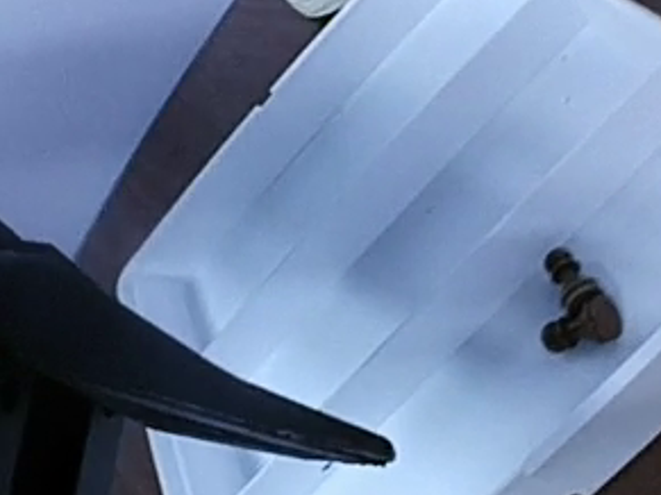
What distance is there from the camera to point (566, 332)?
0.826 feet

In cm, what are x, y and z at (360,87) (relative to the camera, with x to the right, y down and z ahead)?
(1.5, -8.8, 42.2)

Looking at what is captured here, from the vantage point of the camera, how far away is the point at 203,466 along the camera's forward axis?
33.8 centimetres

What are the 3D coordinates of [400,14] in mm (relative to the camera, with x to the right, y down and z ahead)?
(35, -127, 406)

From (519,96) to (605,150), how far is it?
0.078 metres

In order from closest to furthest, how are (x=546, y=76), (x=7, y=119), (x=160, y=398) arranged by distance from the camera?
1. (x=160, y=398)
2. (x=546, y=76)
3. (x=7, y=119)

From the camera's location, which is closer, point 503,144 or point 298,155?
point 503,144

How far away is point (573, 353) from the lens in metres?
0.256

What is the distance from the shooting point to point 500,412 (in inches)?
10.52

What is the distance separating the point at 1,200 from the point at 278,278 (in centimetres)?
39.8

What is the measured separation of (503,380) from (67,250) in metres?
0.522

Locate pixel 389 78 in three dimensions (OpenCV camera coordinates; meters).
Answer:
(0.030, -0.090, 0.405)

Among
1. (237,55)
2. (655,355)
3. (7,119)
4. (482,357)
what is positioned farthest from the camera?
(7,119)

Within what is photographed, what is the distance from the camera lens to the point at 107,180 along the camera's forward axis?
0.688 m

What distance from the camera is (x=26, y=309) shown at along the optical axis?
5.44 inches

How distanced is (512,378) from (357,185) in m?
0.116

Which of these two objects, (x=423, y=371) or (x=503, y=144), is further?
(x=503, y=144)

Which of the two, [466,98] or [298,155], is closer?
[466,98]

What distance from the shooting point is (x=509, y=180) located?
31.2cm

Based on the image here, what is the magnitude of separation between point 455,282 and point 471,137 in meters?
0.088

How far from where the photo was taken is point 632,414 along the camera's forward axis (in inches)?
8.22

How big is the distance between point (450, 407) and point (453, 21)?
0.680 ft

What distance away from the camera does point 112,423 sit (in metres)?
0.186
